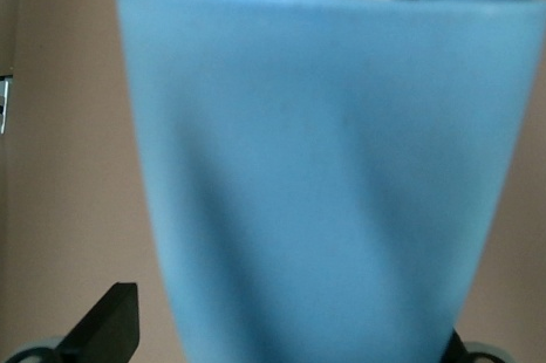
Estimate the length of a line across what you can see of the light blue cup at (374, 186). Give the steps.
Actual span ≈ 10.6 cm
Opposite edges: (145, 186), (500, 186)
Span in pixels = 500 − 145 = 355 px
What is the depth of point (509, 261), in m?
0.477
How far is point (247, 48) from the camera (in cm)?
10.3
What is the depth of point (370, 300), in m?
0.120
